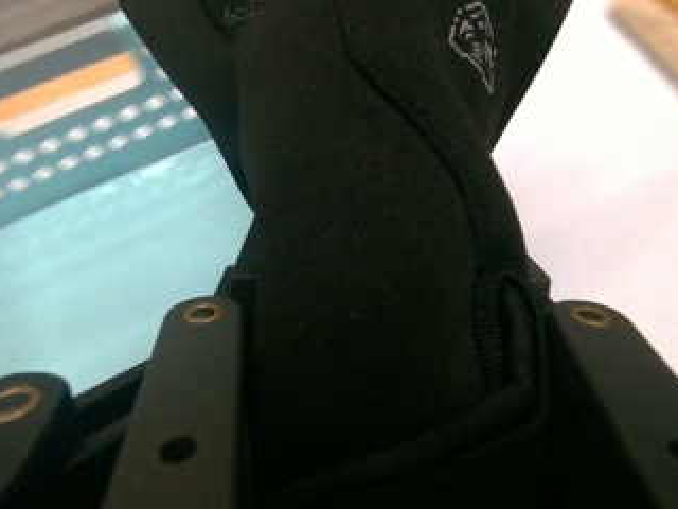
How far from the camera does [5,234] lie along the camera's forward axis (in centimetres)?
26.7

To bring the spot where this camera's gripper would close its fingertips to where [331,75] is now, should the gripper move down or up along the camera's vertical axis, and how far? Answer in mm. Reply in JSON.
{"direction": "up", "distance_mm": 35}

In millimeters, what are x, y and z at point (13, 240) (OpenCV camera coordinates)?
(-187, -8, 264)

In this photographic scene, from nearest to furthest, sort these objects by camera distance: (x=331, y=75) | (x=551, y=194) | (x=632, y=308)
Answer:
(x=331, y=75) < (x=632, y=308) < (x=551, y=194)

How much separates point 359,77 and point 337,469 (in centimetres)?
6.7

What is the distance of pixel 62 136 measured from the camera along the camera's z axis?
0.808 feet

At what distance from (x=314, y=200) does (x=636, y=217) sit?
0.23m

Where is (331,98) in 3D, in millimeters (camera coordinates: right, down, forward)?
(-1, -28, 84)

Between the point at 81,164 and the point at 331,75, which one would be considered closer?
the point at 331,75

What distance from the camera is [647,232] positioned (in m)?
0.24

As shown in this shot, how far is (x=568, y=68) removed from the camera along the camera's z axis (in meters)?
0.28

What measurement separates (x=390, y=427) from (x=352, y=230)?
0.03m

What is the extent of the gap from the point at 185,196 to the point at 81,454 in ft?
0.72

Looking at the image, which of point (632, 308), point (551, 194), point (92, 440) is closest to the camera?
point (92, 440)

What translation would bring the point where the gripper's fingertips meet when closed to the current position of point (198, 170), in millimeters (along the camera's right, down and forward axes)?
(-94, -52, 161)

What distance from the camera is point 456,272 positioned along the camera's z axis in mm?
75

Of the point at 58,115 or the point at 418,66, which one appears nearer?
the point at 418,66

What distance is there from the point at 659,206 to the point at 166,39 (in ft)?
0.83

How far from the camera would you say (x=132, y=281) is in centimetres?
24.7

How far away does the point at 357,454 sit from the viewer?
68 millimetres

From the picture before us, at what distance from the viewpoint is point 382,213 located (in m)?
0.08

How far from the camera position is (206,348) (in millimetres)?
69

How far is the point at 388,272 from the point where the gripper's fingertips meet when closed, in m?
0.04

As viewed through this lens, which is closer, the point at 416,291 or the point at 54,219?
the point at 416,291

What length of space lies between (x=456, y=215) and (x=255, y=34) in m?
0.06

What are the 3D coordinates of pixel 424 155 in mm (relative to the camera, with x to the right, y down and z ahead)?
(15, -17, 81)

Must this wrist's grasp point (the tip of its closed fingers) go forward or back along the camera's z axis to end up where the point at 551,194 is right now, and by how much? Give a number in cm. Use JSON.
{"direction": "forward", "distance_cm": 13.8}
